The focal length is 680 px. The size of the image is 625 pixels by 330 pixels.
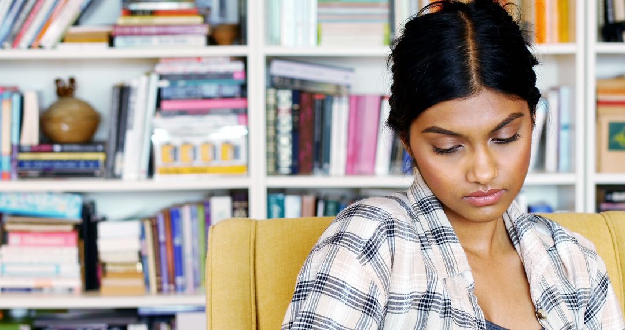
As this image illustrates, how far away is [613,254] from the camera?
1.14 metres

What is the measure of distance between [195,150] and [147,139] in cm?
14

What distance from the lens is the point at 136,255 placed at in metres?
1.98

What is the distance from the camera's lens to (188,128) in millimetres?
1940

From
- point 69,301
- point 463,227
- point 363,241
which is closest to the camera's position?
point 363,241

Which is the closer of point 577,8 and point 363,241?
point 363,241

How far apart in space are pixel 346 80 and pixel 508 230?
3.34 ft

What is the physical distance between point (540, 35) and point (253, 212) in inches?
37.6

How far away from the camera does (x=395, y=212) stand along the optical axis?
2.93 ft

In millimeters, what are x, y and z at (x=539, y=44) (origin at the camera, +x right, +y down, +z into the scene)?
(638, -339, 1915)

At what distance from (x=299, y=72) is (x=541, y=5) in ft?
2.38

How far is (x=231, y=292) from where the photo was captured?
3.39 feet

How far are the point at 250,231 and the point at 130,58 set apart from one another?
113 centimetres

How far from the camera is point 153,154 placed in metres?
2.01

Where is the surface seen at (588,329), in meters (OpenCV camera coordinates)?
(0.41, 0.24, 1.01)

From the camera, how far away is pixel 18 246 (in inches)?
76.9

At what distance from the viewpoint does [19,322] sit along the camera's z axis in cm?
200

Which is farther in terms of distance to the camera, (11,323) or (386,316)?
(11,323)

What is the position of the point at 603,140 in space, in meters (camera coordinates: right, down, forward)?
(0.84, -0.07, 1.98)

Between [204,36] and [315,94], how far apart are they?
36 centimetres

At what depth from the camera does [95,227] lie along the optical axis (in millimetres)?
1995

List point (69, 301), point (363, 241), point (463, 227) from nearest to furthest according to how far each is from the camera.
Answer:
point (363, 241)
point (463, 227)
point (69, 301)
